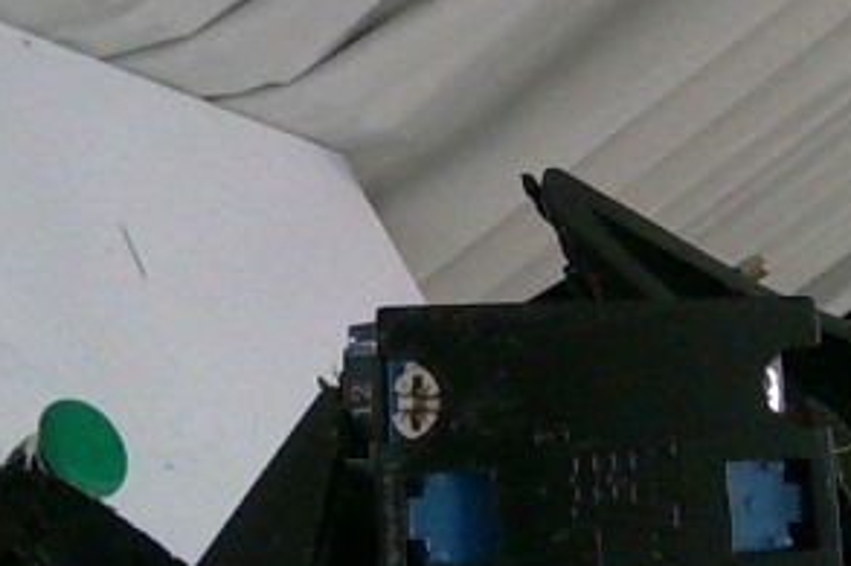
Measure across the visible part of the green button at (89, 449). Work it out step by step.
Physical size ~ 3.5 cm
Opposite edges: (40, 425), (126, 468)
Apparent size = sqrt((126 - 40)**2 + (468 - 425)**2) = 96 px
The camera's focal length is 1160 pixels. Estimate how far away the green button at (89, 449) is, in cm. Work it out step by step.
Depth = focal length * physical size / apparent size = 1160 * 3.5 / 96 = 42.3 cm
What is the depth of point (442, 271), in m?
1.179
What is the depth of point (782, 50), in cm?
115.2
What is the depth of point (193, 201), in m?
0.765
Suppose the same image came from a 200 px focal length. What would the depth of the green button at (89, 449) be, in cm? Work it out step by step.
Depth = focal length * physical size / apparent size = 200 * 3.5 / 96 = 7.3 cm
